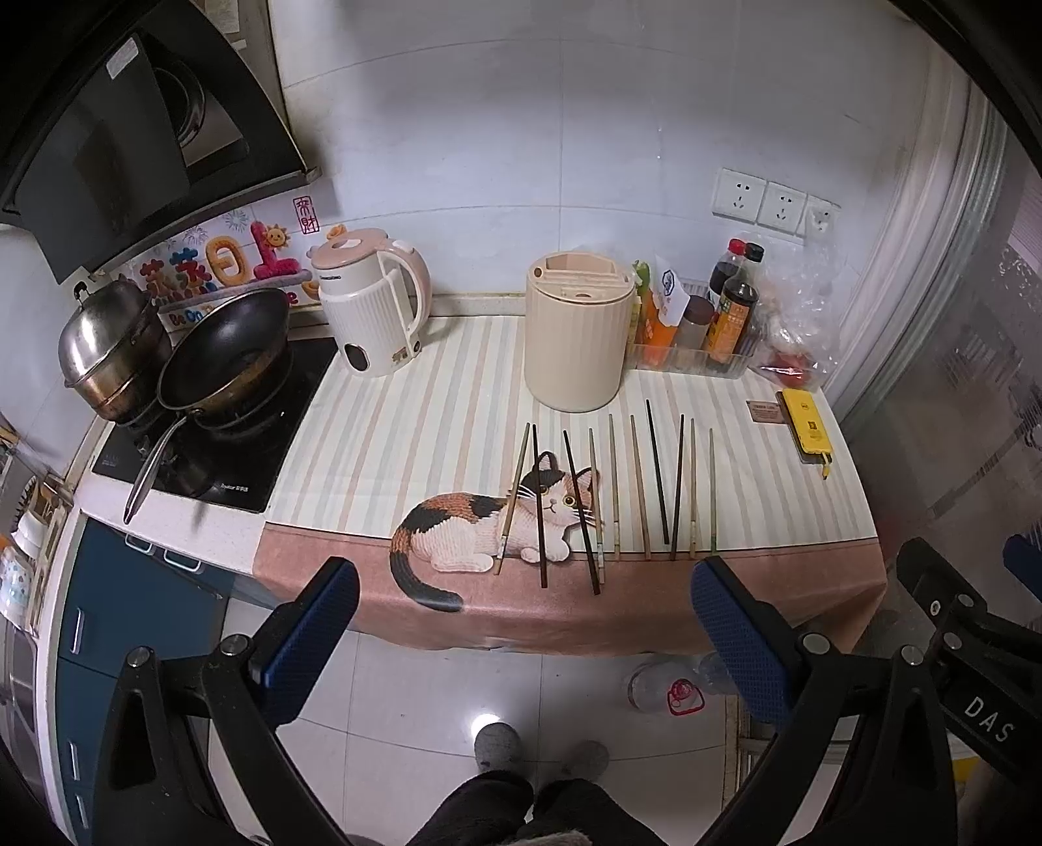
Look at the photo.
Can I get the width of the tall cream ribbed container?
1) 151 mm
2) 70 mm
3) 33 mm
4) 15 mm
1)
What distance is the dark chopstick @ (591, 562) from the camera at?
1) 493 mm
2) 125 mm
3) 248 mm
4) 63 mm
1)
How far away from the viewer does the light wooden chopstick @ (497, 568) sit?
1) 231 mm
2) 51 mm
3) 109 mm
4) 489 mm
4)
